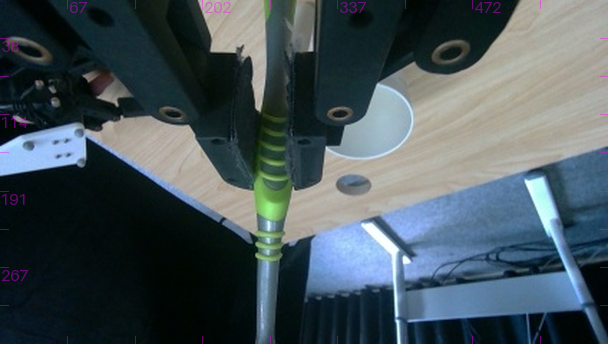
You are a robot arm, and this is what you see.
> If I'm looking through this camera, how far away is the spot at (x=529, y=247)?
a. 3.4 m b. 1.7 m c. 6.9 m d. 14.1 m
b
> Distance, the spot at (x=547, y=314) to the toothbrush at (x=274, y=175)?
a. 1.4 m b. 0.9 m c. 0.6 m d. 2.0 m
d
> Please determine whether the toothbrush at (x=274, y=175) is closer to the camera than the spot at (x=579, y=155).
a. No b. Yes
b
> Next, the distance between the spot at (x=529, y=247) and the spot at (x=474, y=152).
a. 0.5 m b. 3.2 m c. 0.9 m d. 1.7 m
d
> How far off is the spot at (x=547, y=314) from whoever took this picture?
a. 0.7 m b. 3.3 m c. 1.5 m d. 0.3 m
c
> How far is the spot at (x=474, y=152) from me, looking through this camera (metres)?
0.4 m
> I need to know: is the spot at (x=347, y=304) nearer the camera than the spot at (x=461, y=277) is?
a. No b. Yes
a
